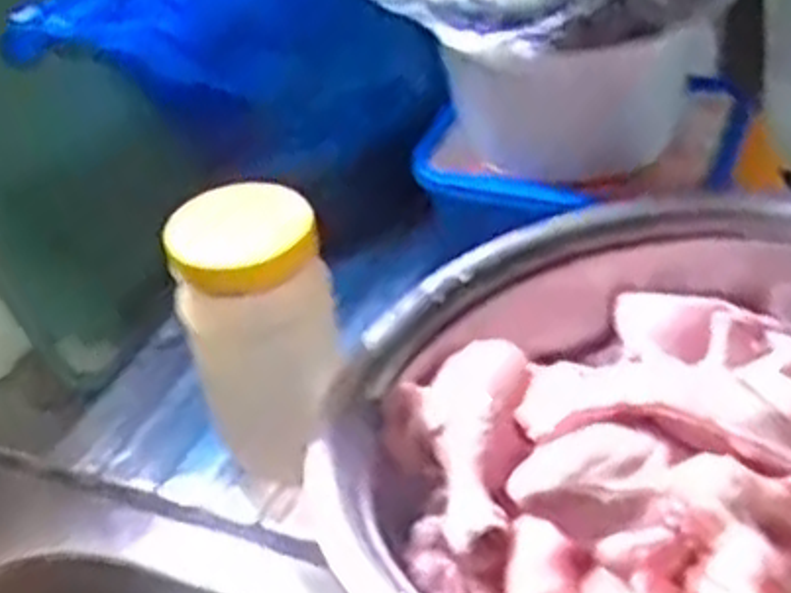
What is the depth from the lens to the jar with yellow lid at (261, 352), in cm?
61.2
